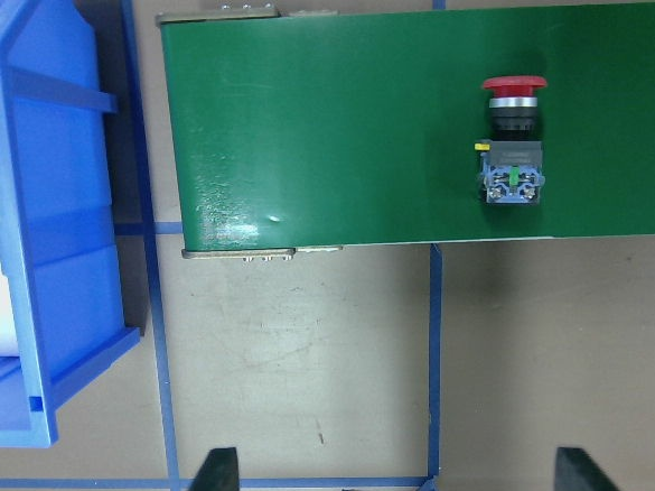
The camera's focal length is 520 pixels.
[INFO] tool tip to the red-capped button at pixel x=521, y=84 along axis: 189 millimetres
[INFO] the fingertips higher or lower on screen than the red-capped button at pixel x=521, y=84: lower
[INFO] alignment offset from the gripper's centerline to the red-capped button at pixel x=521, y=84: right 90 millimetres, up 158 millimetres
